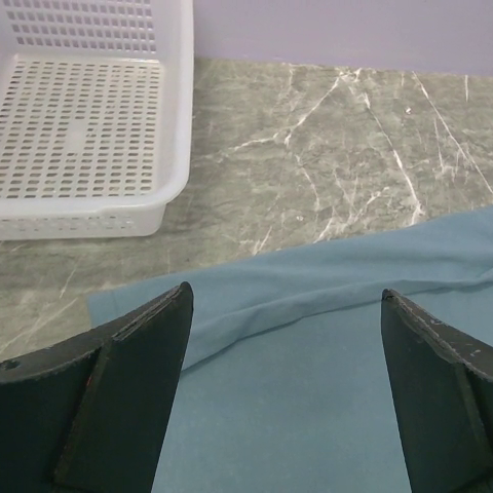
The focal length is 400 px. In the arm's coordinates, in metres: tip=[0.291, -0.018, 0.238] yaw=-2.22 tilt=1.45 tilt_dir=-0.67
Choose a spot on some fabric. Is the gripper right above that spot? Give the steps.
Fabric: pixel (288, 411)
Going straight down, the gripper lands at: (254, 413)
Offset right in the image ≈ 0.028 m
Offset up in the image ≈ 0.003 m
Image right, in the arm's axes = (cos(yaw), sin(yaw)) = (cos(-2.22), sin(-2.22)) = (-0.605, -0.797)
Image up, in the arm's axes = (-sin(yaw), cos(yaw)) = (0.797, -0.605)
Move = offset right · image right + offset up · image up = 0.028 · (-0.605, -0.797) + 0.003 · (0.797, -0.605) = (-0.015, -0.024) m
New position = tip + move = (0.291, -0.018) + (-0.015, -0.024) = (0.276, -0.042) m
Length of the move = √((-0.015)² + (-0.024)²) = 0.028 m
Lined up (within 0.02 m)? 0.028 ≥ 0.02, so no
